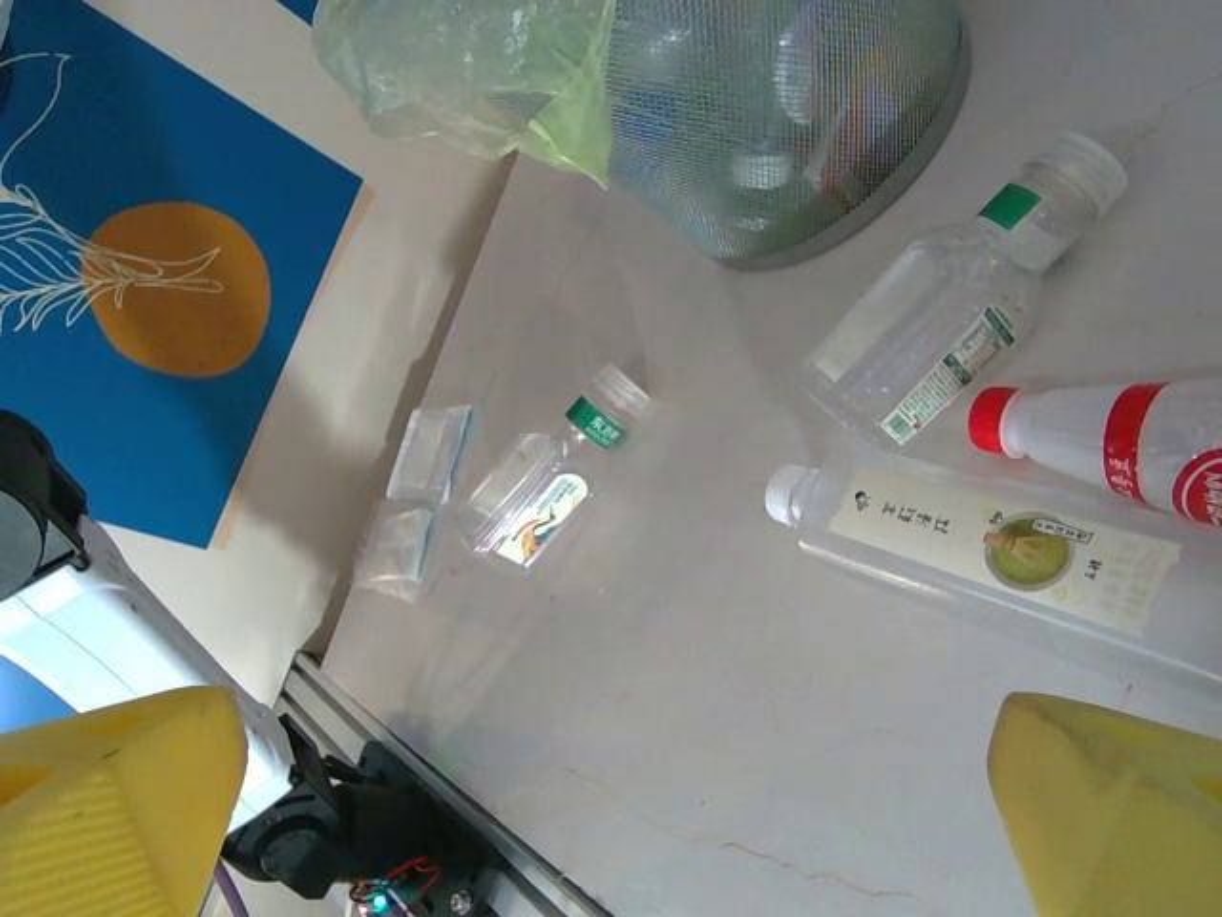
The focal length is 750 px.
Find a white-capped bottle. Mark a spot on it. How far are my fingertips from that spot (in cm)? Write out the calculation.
Where the fingertips would meet: pixel (617, 726), depth ≈ 9.4 cm
White-capped bottle: pixel (951, 306), depth ≈ 33.9 cm
Ahead = object depth - fingertip depth = 33.9 - 9.4 = 24.5 cm
Right of the fingertips ≈ 15.5 cm
Down from the fingertips ≈ -10.3 cm
Distance = √(ahead² + right² + down²) = √(24.5² + 15.5² + (-10.3)²) = 30.8 cm
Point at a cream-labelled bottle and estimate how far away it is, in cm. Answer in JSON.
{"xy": [1104, 583], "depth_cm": 24.8}
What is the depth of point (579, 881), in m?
0.43
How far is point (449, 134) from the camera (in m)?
0.41
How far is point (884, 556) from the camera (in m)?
0.31
